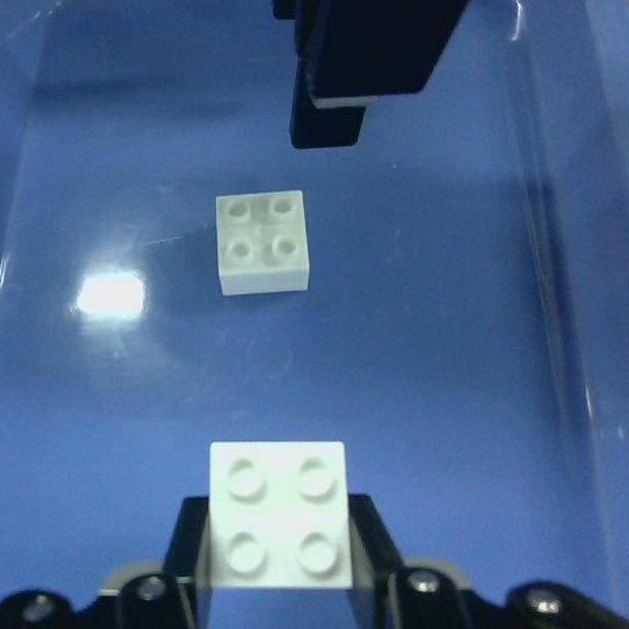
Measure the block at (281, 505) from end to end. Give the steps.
True span ≈ 3.2 cm
Opposite edges: (281, 442), (281, 586)
Span in pixels = 586 - 442 = 144 px
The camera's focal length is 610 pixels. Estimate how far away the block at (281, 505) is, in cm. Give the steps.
Depth = focal length * true span / span in pixels = 610 * 3.2 / 144 = 13.6 cm
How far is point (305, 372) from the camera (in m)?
0.218
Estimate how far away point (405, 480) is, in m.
0.204
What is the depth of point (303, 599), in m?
0.194
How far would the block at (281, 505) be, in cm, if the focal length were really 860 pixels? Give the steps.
Depth = focal length * true span / span in pixels = 860 * 3.2 / 144 = 19.1 cm
